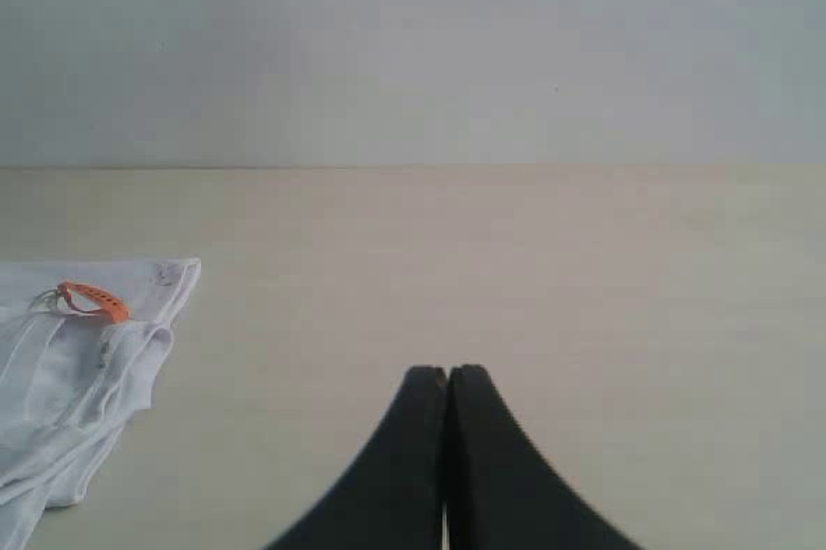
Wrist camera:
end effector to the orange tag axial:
29.6 centimeters
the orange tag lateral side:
left
